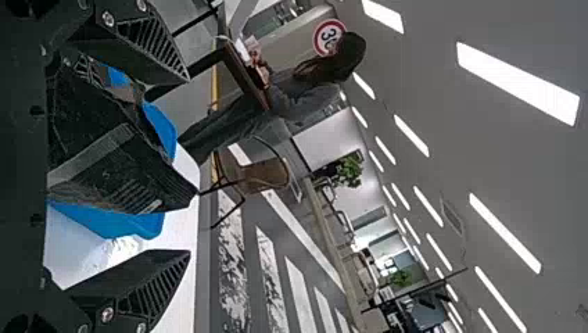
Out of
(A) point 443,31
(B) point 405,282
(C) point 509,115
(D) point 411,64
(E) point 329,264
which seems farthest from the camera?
(B) point 405,282

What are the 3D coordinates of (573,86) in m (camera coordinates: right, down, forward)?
(1.838, -0.525, 2.002)

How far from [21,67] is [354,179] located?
8.777 m

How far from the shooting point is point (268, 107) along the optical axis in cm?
162.7

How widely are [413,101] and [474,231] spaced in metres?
2.460

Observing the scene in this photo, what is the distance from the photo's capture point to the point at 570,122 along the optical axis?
2.077 meters

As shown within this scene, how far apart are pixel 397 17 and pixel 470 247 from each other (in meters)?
4.485

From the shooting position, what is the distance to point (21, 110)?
0.295ft

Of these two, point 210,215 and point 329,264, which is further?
point 329,264

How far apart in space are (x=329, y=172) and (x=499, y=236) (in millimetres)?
4938

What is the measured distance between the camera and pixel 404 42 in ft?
13.907

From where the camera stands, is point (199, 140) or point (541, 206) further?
point (541, 206)

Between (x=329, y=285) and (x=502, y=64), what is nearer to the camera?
(x=502, y=64)

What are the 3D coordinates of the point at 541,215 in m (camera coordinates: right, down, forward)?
(2.478, 0.518, 3.045)

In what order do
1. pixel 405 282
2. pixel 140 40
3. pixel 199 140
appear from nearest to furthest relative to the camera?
pixel 140 40 < pixel 199 140 < pixel 405 282

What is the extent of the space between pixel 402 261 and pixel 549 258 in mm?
5624

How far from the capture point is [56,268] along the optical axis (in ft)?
1.195

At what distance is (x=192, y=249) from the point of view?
2.150 feet

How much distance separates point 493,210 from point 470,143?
1.050 m

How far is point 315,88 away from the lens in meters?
1.715

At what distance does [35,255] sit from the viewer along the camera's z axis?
9.0cm

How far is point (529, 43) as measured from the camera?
2.181 meters

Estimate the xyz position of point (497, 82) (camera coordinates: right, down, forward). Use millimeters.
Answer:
(1777, -740, 2674)
